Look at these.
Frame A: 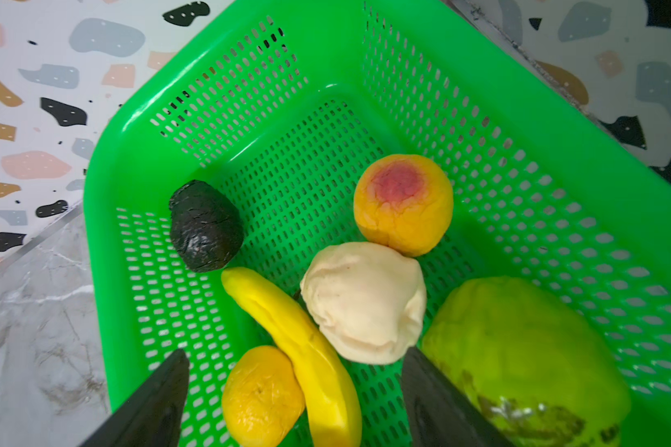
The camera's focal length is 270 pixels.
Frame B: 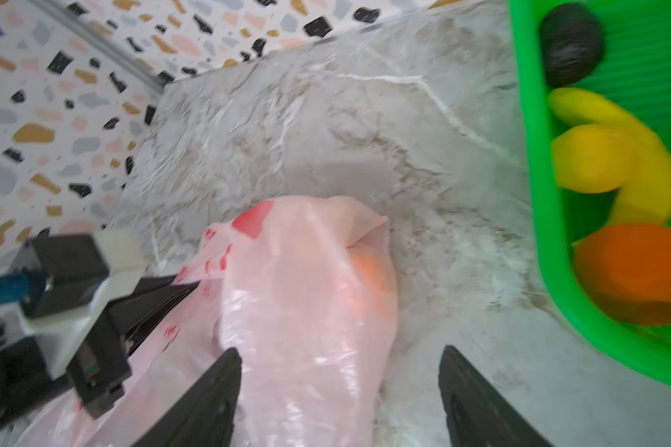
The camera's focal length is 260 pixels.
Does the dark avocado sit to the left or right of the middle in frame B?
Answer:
Right.
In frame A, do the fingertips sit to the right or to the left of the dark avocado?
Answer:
Right.
